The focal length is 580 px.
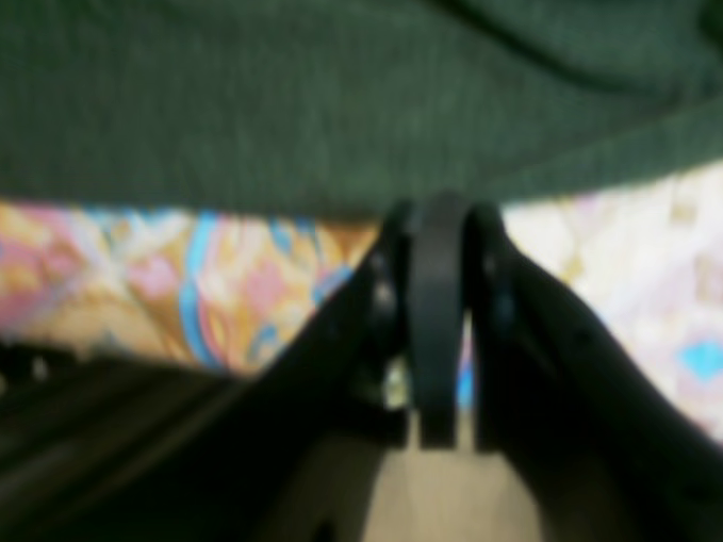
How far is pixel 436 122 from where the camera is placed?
6.02 inches

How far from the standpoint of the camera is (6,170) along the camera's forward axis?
6.67 inches

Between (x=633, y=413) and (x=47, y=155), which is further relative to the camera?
(x=47, y=155)

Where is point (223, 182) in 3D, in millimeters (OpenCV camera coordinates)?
(-35, -23, 162)

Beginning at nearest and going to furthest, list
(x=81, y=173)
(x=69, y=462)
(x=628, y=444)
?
(x=628, y=444) < (x=81, y=173) < (x=69, y=462)

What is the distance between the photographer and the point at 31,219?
0.170 meters

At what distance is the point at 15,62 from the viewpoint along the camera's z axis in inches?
6.57

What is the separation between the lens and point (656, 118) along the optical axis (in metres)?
0.144

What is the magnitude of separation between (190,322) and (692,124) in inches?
5.68

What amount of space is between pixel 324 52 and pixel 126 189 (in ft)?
0.208

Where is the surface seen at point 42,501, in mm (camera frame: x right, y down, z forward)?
(-93, 68, 189)

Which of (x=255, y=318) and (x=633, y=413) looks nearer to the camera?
(x=633, y=413)

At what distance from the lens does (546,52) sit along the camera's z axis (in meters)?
0.147

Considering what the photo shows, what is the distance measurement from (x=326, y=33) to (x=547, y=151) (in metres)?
0.066

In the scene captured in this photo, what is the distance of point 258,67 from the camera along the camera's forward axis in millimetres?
159

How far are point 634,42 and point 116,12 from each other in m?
0.134

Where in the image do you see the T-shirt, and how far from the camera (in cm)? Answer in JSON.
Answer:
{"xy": [302, 51], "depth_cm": 15.7}

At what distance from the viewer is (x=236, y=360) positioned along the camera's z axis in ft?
0.541
